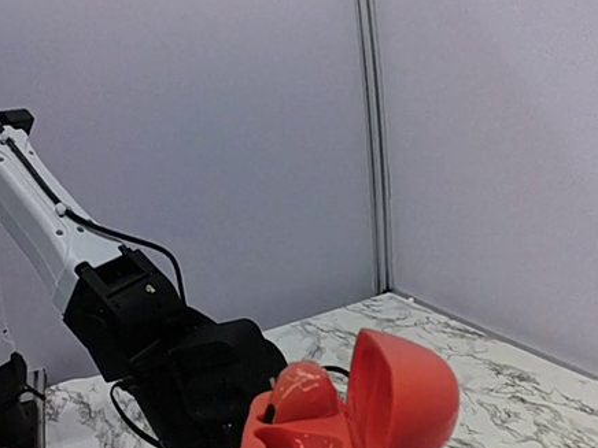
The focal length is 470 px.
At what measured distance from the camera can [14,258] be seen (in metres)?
0.69

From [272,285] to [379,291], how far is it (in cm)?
27.4

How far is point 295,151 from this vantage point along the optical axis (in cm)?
91.7

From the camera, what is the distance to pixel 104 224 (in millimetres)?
756

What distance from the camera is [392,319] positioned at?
849mm

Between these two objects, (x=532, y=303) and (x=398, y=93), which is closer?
(x=532, y=303)

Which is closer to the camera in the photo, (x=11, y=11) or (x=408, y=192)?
(x=11, y=11)

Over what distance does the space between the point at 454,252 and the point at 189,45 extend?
0.61 metres

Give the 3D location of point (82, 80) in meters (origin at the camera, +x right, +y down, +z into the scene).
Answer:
(-0.356, -0.240, 0.703)

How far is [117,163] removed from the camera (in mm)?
755

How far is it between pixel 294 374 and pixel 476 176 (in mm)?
756

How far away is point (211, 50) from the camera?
805 mm

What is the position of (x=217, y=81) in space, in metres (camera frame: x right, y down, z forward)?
(-0.146, -0.257, 0.819)

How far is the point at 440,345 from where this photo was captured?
2.414ft

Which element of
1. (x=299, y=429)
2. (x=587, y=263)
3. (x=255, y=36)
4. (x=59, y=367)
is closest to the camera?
(x=299, y=429)

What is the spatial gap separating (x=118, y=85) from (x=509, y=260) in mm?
715

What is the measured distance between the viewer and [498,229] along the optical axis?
2.440ft

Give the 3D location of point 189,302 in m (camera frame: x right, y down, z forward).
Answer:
(-0.201, 0.144, 0.851)

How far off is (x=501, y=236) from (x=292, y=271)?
0.41 metres

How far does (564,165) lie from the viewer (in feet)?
2.00

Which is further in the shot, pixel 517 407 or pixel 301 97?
pixel 301 97

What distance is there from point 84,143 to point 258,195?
33.6cm

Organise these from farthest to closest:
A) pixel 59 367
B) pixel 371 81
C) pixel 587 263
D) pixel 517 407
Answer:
1. pixel 371 81
2. pixel 59 367
3. pixel 587 263
4. pixel 517 407
